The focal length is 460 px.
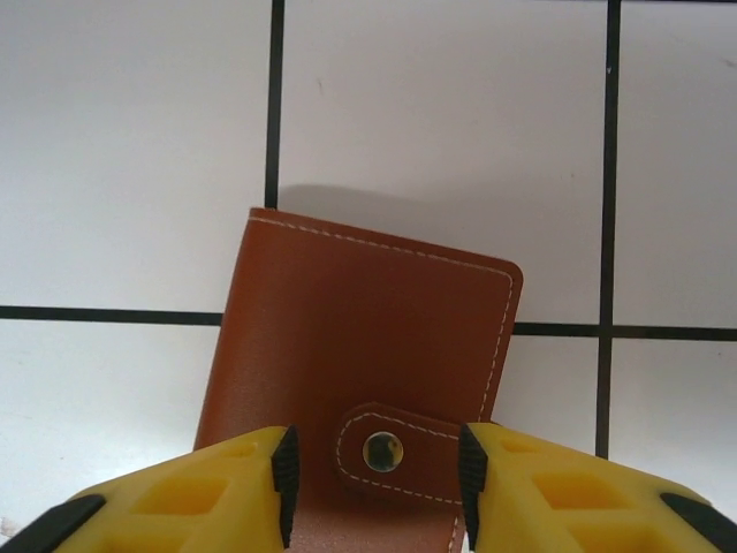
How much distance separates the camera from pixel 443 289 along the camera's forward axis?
11.5 centimetres

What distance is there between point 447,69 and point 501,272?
0.064 m

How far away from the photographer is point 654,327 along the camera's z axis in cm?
13.3

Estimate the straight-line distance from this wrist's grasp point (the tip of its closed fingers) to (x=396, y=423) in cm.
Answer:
1.7

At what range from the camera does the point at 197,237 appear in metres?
0.133

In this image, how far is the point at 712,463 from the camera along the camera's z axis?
133 millimetres

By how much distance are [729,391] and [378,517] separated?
11.0cm

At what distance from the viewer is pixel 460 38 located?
5.25 inches

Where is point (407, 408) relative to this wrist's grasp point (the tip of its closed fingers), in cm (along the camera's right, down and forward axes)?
(0.7, -0.3, 1.8)

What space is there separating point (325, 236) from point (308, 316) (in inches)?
0.81

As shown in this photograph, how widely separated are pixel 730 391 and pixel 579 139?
86mm

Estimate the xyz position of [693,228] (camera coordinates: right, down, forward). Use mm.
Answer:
(96, -16, 133)

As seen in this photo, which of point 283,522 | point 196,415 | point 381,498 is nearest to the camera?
point 283,522

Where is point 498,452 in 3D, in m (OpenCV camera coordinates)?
(0.022, 0.028, 0.075)

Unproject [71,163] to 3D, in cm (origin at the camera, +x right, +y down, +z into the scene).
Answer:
(-8.8, -3.5, 13.3)

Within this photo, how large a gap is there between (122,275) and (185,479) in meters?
0.083

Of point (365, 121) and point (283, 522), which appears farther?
point (365, 121)

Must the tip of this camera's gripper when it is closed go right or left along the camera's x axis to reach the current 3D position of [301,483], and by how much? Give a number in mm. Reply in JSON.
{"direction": "left", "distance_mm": 18}

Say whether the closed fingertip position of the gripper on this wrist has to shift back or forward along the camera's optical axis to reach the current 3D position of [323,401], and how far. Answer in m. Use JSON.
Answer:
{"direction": "forward", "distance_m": 0.020}

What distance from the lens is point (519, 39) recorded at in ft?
0.437

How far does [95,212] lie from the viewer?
0.133 metres

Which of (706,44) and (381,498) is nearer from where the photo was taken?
(381,498)

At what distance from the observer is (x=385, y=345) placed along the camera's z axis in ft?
0.372

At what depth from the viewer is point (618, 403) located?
0.436 feet

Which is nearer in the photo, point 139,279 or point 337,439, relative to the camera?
point 337,439

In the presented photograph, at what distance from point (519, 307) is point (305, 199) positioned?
0.070 meters

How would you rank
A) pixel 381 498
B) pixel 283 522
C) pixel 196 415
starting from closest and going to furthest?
pixel 283 522, pixel 381 498, pixel 196 415
